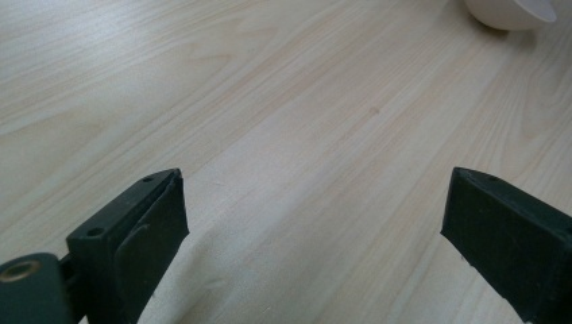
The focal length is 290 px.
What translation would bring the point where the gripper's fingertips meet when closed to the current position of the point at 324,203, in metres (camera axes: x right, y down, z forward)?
(0.009, 0.013, 0.030)

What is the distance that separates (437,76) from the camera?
0.656 ft

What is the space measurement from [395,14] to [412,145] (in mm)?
123

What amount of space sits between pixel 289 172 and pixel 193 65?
3.47 inches

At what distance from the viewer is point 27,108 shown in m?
0.147

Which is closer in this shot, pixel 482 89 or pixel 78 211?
pixel 78 211

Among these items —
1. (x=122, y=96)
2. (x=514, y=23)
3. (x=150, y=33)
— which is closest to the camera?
(x=122, y=96)

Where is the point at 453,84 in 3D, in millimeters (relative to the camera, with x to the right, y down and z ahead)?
(114, -53, 198)

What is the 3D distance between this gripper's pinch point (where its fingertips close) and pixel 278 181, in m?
0.035

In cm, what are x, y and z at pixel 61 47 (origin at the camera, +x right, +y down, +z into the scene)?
(-13.0, -6.6, 16.8)

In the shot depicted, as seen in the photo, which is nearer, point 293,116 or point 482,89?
point 293,116

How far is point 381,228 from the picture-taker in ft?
0.463

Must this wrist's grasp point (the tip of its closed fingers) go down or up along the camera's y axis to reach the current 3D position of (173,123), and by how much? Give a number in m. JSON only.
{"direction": "up", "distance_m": 0.028}

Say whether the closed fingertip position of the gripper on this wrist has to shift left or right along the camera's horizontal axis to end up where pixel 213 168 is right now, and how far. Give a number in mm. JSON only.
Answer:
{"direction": "left", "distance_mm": 45}

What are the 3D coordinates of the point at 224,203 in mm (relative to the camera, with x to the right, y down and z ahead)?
(-29, 19, 137)

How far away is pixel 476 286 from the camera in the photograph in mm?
134

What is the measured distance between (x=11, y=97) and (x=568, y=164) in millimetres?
316

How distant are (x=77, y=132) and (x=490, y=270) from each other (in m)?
0.175

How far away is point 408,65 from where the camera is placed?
201 millimetres

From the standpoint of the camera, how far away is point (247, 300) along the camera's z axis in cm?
11.9

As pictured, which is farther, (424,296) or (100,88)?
(100,88)

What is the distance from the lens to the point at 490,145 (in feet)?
0.579

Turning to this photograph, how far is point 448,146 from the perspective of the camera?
0.562ft

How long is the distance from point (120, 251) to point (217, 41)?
15.8cm

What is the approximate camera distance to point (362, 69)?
0.630ft

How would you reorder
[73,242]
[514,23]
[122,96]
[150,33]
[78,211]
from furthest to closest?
[514,23]
[150,33]
[122,96]
[78,211]
[73,242]

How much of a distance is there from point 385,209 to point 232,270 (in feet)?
0.258
